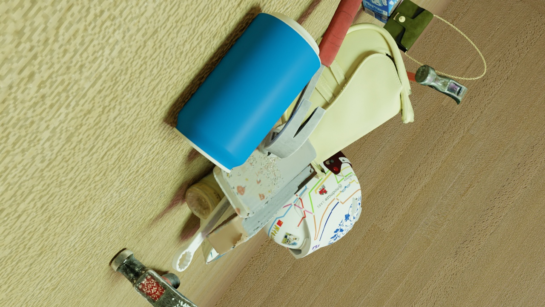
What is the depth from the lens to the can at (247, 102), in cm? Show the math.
Opposite edges: (300, 26), (199, 152)
Actual span across the line of sight ≈ 15.7 cm
Span in pixels = √((300 − 199)² + (152 − 26)²) = 161 px
Focal length ≈ 390 px
Depth = focal length × actual span / span in pixels = 390 × 15.7 / 161 = 38.0 cm
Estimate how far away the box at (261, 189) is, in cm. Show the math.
Opposite edges: (207, 239), (307, 139)
Actual span across the line of sight ≈ 19.9 cm
Span in pixels = √((307 − 207)² + (239 − 139)²) = 141 px
Depth = focal length × actual span / span in pixels = 390 × 19.9 / 141 = 55.0 cm
